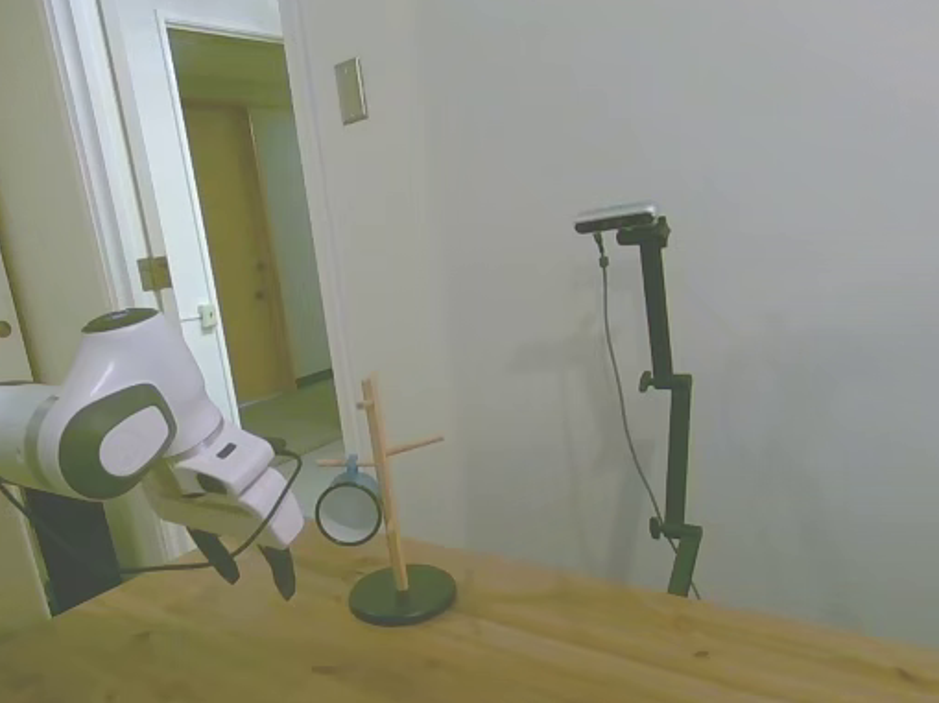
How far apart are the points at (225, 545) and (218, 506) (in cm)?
11.1
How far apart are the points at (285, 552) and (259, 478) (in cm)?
11.4
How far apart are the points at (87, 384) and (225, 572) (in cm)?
31.6
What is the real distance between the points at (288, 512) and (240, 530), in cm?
6.5
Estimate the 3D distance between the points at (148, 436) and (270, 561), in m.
0.21
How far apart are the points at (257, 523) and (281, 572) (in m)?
0.09
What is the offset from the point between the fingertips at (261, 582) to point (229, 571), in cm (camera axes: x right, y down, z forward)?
-3.9, -1.0, 1.2
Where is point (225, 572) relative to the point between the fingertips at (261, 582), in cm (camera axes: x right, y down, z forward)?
-4.2, -0.9, 0.7
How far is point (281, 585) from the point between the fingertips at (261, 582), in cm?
5.5
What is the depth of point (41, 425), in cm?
59.2
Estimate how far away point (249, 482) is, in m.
0.68
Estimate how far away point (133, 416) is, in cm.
60.2
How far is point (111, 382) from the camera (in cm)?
60.8
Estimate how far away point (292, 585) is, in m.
0.80
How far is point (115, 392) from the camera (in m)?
0.61
